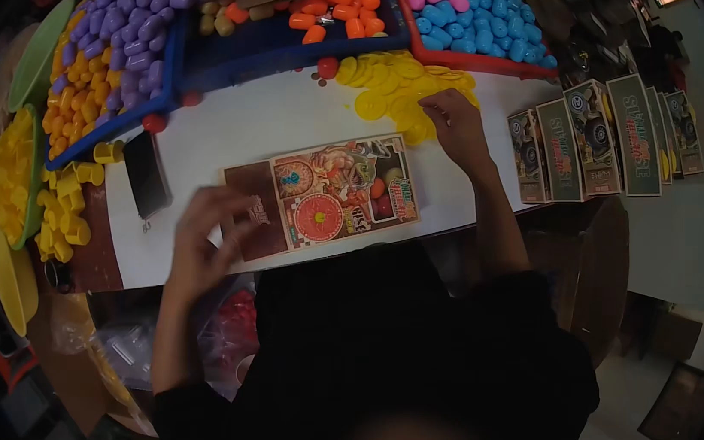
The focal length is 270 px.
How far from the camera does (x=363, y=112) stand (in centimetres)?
40.4

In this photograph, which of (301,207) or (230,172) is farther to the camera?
(301,207)

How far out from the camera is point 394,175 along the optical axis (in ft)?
1.19

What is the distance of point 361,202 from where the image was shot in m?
0.35

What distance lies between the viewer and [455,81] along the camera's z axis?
16.35 inches

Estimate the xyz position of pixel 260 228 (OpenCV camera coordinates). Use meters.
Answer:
(-0.115, 0.010, 0.318)

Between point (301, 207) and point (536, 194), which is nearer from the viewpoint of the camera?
point (301, 207)

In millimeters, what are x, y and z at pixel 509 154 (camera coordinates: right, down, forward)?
(319, -131, 457)

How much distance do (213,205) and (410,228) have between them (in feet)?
1.04

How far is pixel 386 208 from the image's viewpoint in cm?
36.6

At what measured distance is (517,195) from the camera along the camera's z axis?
0.46 metres

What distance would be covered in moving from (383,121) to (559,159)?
1.063ft

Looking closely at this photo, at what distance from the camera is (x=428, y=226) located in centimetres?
43.7

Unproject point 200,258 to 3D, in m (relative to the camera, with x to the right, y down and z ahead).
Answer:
(-0.148, 0.038, 0.225)

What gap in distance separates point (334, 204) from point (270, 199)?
0.08 meters

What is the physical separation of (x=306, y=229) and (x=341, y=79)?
0.810 feet

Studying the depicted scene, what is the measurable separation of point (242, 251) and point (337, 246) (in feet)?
0.52

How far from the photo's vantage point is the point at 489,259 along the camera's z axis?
1.127 feet

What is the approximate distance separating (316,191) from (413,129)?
0.664 feet

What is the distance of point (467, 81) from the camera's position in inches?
16.18

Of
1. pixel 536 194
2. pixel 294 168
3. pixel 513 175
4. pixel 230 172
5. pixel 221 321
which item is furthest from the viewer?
pixel 221 321

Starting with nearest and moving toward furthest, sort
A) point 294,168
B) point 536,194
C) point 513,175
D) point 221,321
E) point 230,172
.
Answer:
point 230,172, point 294,168, point 536,194, point 513,175, point 221,321
